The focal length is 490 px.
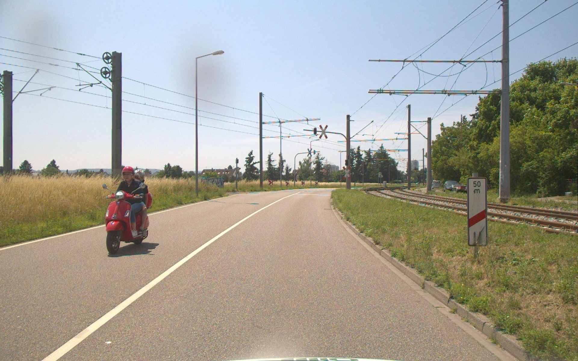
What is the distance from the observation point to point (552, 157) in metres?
37.2

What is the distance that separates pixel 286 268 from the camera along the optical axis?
8145 millimetres

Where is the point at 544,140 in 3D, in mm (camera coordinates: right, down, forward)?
(19901, -2857, 38643)

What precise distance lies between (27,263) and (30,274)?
88 cm

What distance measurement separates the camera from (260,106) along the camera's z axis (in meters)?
56.2

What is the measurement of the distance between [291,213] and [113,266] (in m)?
12.3

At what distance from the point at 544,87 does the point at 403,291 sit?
48088mm

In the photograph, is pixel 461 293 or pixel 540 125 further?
pixel 540 125

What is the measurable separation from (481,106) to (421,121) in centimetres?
720

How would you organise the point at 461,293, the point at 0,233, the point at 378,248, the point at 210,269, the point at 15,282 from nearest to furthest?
1. the point at 461,293
2. the point at 15,282
3. the point at 210,269
4. the point at 378,248
5. the point at 0,233

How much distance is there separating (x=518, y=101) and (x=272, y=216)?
38.7 m

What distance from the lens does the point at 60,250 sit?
32.2ft

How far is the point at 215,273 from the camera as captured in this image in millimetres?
7666

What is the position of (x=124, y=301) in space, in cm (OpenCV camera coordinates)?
(-205, 144, 590)

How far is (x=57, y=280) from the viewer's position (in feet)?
22.9

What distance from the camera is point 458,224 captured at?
1036cm

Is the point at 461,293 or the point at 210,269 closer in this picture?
the point at 461,293

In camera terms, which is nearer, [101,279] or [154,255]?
[101,279]

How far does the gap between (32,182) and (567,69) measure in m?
50.3

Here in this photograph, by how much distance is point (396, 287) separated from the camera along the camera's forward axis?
22.4ft

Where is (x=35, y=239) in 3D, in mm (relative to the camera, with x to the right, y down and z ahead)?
(-6011, 1363, 11306)

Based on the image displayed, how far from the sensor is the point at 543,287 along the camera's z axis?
5.34 m

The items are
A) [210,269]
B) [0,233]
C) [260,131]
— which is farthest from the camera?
[260,131]
